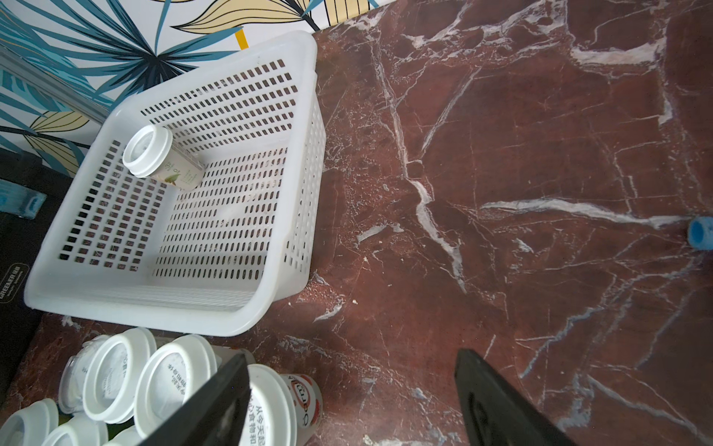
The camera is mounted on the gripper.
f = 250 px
Panning which way, right or left, would be a mistake if you want the yogurt cup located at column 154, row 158 centred in the shot?

Right

Placing a thin print of this photo face up on a lightbox and looking down, which side would the yogurt cup appear on: left or right?

Left

